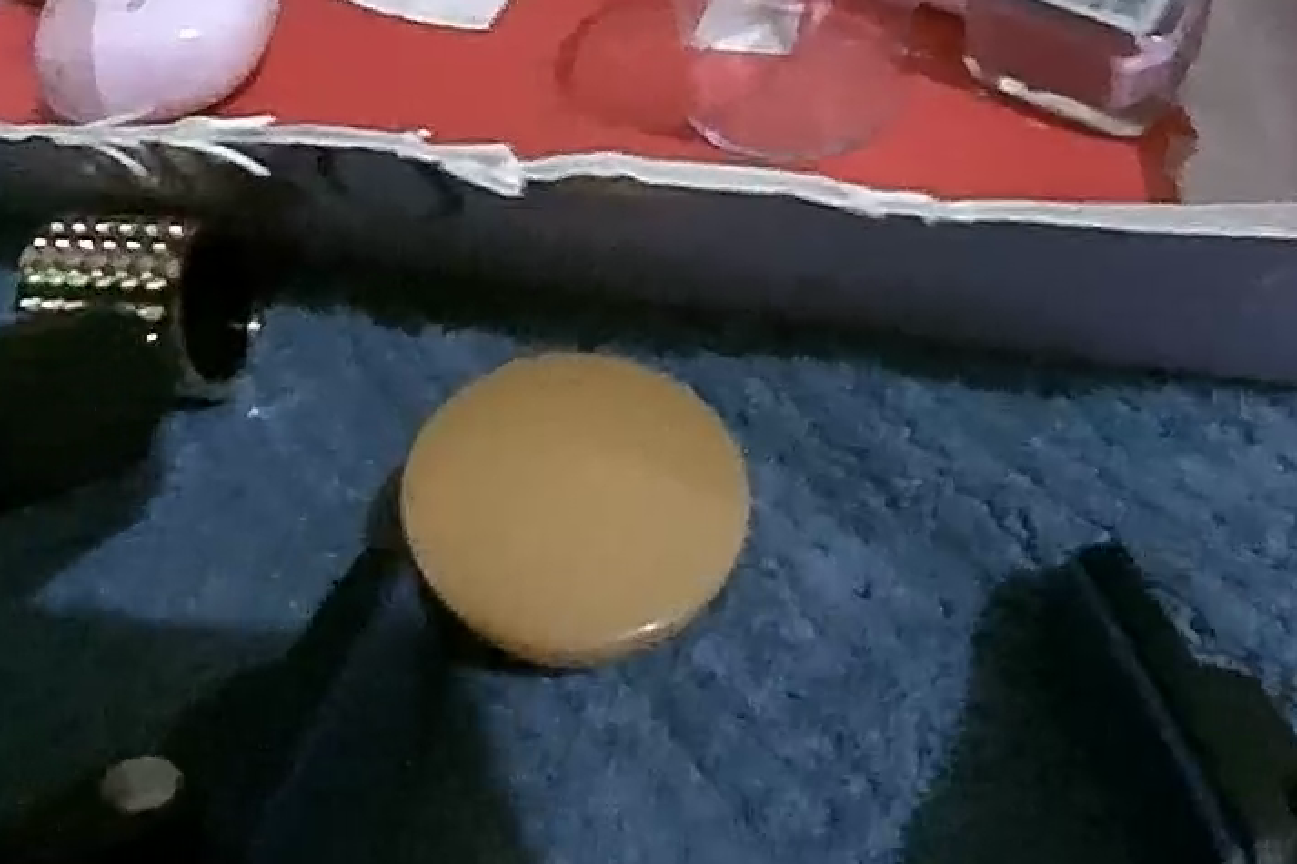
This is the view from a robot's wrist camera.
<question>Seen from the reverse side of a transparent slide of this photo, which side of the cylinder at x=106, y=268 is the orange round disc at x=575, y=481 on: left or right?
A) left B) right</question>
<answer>A</answer>
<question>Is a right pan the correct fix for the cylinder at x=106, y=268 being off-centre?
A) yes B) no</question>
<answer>B</answer>
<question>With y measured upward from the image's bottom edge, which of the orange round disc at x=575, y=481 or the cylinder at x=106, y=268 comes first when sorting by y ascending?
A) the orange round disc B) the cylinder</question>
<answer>A</answer>
